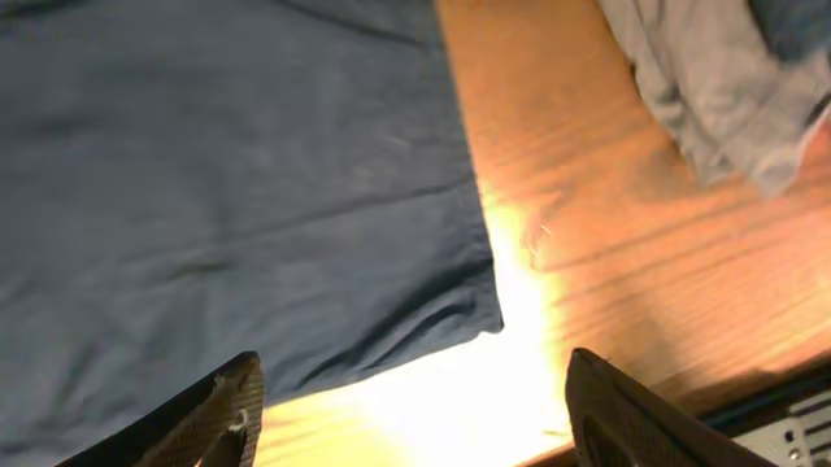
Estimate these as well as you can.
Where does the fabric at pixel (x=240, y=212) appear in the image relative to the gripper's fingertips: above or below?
The fabric at pixel (x=240, y=212) appears above the gripper's fingertips in the image.
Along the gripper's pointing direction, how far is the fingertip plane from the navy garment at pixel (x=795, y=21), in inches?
About 5.7 inches along the axis.
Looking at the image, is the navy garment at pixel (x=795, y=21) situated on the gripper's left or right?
Confirmed: right.
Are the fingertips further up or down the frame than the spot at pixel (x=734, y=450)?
The fingertips are further up in the frame.
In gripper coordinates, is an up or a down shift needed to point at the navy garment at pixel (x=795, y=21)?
Shift up.
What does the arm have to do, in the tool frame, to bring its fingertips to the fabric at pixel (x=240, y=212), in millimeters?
You'd move 103 millimeters left, 23 millimeters down and 162 millimeters forward.
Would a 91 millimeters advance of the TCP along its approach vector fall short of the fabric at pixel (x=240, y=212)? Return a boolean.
True
